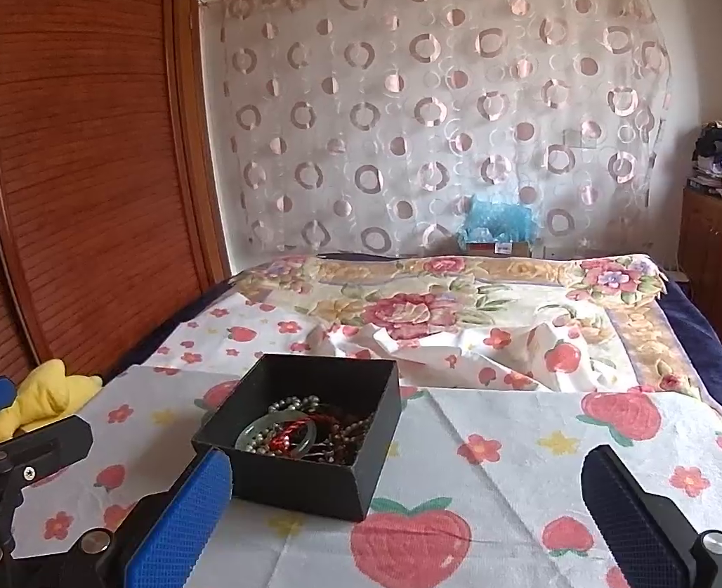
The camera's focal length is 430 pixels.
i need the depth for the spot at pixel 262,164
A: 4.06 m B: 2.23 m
B
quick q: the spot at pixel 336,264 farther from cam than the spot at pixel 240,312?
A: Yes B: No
A
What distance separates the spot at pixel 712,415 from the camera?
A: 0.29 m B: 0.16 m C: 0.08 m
A
